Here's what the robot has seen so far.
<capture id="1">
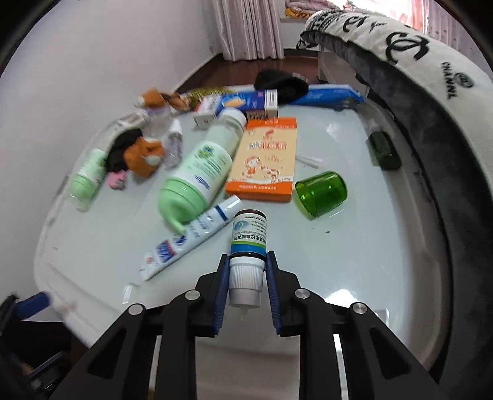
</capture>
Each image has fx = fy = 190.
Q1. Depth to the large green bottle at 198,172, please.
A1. around 16.2 cm

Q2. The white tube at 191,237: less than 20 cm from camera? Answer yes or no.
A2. yes

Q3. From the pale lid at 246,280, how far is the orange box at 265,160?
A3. around 12.5 cm

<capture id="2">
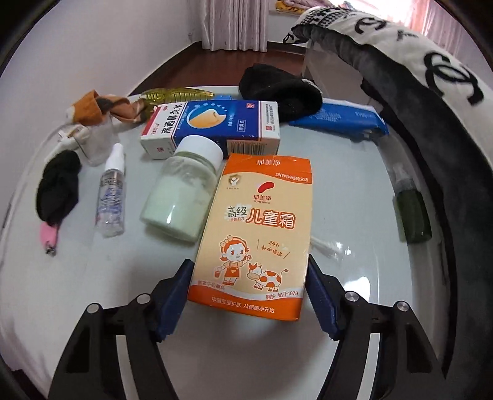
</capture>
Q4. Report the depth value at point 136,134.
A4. around 17.4 cm

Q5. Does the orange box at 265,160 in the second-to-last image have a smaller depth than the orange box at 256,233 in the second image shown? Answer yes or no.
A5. no

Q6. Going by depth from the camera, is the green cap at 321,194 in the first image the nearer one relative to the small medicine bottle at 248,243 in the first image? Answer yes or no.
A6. no

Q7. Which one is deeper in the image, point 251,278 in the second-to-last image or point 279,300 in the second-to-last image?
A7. point 251,278 in the second-to-last image

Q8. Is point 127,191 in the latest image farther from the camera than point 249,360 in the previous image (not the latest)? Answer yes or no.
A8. yes

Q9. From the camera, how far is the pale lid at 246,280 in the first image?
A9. around 10.6 cm

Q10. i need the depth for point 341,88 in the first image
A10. around 22.1 cm

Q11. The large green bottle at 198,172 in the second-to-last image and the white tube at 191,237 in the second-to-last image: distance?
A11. around 5.8 cm

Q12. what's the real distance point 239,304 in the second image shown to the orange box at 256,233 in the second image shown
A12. around 4.2 cm

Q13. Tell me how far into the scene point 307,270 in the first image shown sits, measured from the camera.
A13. around 14.5 cm

